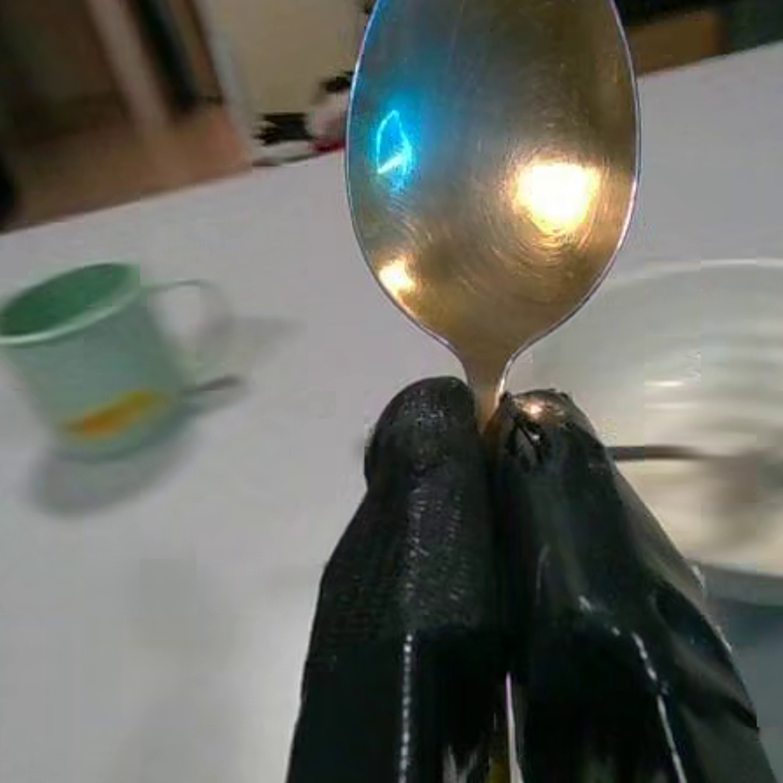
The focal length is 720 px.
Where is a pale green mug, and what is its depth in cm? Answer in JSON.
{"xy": [91, 354], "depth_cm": 33.6}
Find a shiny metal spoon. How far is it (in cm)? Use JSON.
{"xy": [493, 130], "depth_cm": 10.8}
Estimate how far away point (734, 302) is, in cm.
29.4
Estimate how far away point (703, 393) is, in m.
0.291
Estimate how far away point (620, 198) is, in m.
0.108
